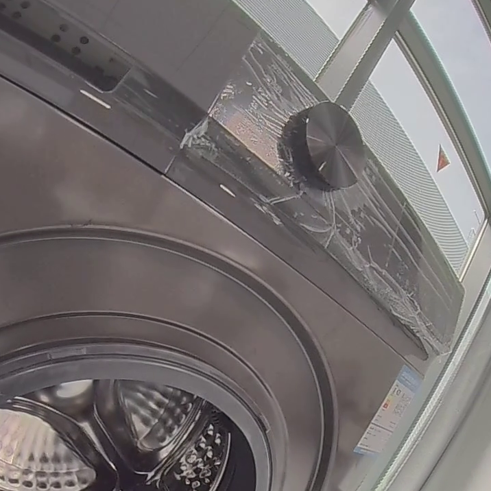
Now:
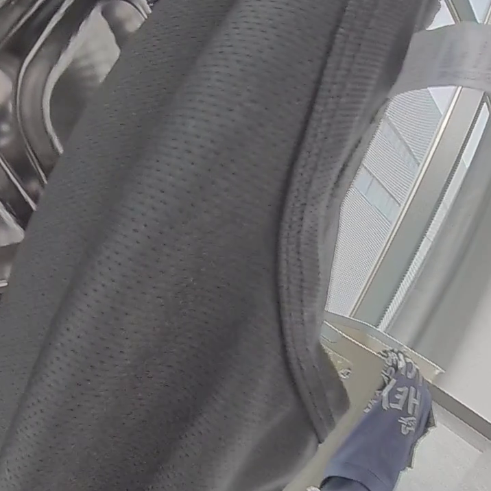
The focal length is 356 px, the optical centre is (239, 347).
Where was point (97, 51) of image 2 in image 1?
hidden
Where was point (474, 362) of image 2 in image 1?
out of view
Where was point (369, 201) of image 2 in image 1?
hidden
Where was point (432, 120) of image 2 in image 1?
hidden
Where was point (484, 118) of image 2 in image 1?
out of view
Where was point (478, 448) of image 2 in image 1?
out of view
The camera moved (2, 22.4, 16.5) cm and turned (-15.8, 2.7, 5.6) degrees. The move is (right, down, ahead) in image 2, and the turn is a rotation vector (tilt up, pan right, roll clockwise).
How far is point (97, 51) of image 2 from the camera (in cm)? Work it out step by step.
Match in image 1: hidden, so can't triangulate
Depth ≈ 35.6 cm
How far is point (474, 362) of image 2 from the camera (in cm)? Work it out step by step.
Match in image 1: out of view, so can't triangulate
Depth ≈ 187.1 cm
